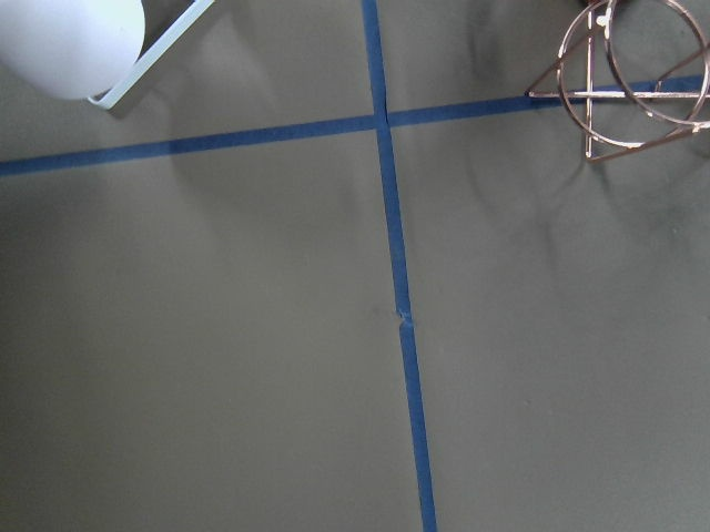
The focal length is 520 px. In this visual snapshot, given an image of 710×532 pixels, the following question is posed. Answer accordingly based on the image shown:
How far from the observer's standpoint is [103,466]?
1.184 feet

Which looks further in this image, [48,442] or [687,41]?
[48,442]

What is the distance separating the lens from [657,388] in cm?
35.3

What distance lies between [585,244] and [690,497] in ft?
0.63

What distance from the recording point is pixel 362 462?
1.177 feet

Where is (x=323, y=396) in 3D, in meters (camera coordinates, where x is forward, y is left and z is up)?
(0.356, 0.022, -0.088)

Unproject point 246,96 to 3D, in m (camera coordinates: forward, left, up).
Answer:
(0.344, 0.073, 0.115)

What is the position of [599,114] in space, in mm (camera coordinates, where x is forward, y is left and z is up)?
(343, -162, 103)

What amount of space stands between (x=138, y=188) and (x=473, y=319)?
0.800 ft

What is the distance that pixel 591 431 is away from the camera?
0.36 metres

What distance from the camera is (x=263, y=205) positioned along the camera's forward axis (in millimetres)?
349

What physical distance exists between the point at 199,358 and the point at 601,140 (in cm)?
28.6

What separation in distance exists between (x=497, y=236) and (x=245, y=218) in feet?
0.56

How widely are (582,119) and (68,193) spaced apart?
0.35 m

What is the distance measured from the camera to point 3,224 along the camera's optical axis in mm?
351

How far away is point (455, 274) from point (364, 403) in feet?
0.36

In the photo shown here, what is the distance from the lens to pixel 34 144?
1.141ft

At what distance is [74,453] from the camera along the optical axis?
0.36 meters

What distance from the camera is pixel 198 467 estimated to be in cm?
36.0
